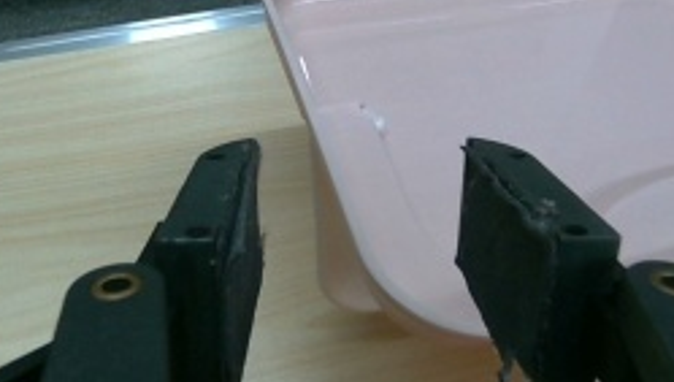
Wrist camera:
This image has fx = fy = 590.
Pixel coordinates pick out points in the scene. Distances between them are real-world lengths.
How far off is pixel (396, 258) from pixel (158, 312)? 8.9 centimetres
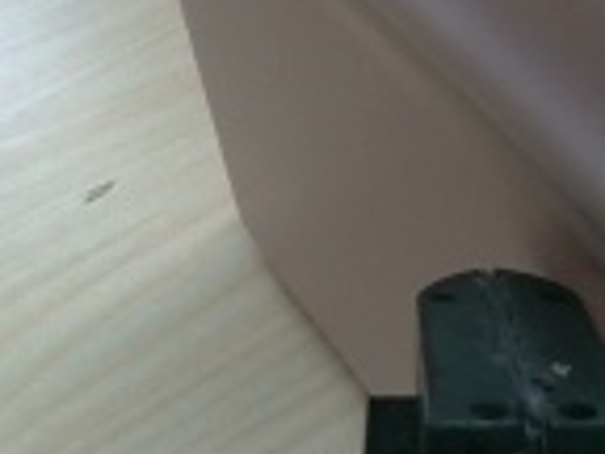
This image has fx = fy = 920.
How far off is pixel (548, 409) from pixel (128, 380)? 15.8 centimetres
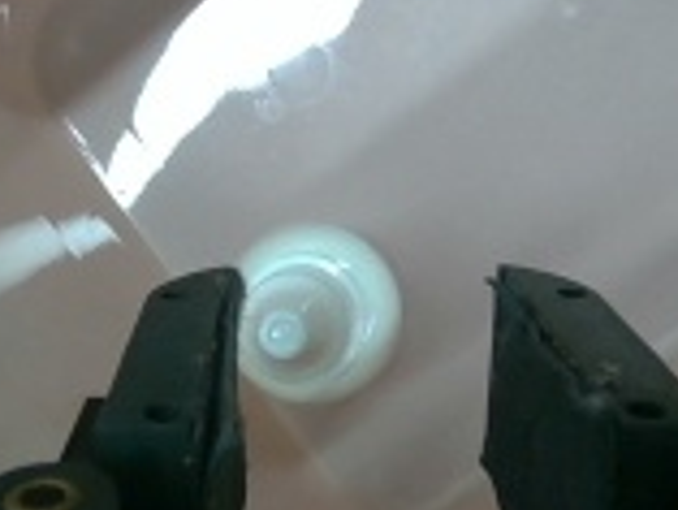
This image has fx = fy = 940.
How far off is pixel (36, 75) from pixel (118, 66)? 1.8 centimetres
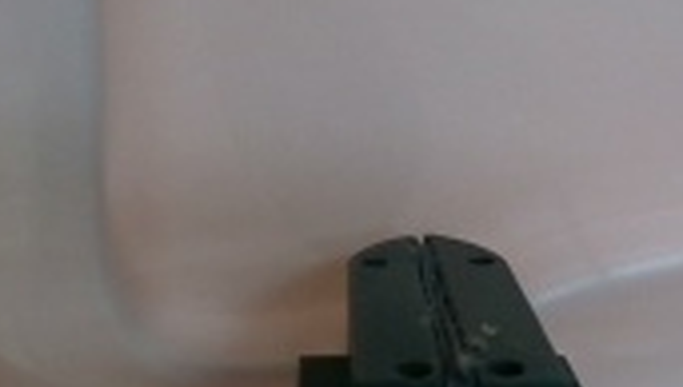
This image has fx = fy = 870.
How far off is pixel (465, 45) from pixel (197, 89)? 3.6 centimetres
